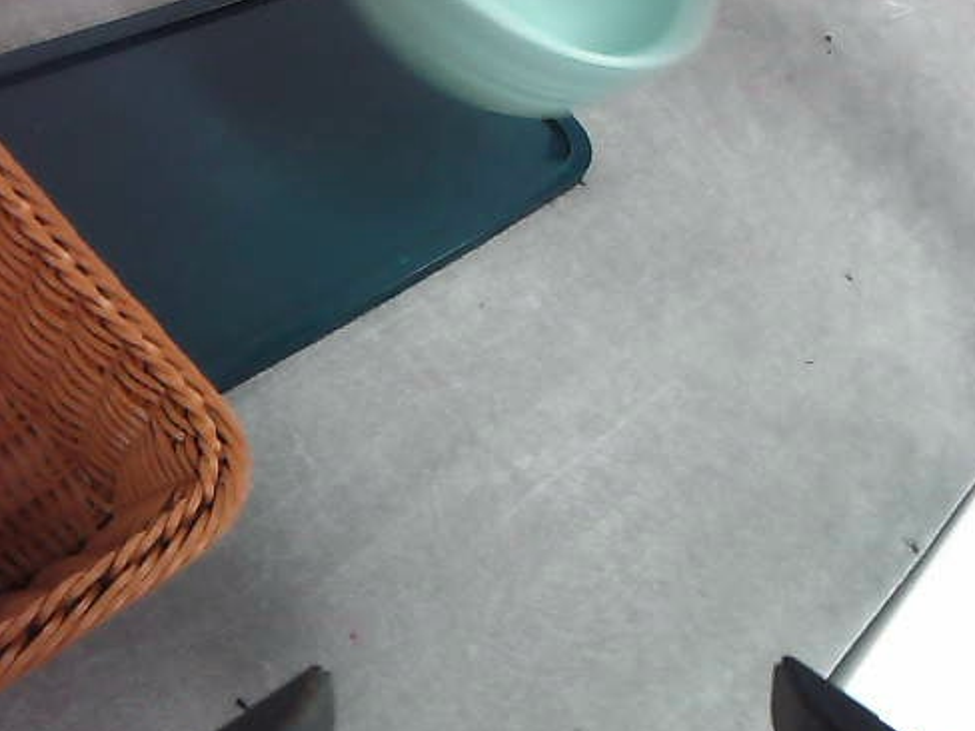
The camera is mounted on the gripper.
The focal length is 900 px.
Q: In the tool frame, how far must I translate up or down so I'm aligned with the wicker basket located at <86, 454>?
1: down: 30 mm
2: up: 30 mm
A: 1
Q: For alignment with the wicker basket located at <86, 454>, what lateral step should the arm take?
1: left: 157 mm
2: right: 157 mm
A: 1
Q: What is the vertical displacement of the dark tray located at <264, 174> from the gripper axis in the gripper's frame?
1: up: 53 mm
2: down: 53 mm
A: 1
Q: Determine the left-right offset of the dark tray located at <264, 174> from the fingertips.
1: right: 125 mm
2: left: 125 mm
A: 2
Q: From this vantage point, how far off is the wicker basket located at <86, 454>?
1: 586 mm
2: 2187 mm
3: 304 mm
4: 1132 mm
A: 3
